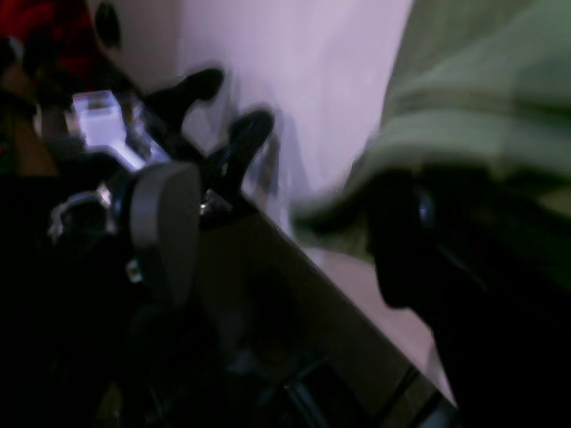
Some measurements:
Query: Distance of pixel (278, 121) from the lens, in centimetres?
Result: 28.4 centimetres from the camera.
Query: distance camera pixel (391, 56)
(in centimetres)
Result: Depth: 17.7 centimetres.
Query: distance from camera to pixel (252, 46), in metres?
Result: About 0.275 metres.
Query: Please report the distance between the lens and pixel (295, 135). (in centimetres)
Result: Estimated at 27.0 centimetres.
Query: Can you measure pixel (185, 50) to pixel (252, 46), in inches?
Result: They're about 6.1 inches apart.
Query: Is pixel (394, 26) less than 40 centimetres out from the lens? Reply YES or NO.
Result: YES
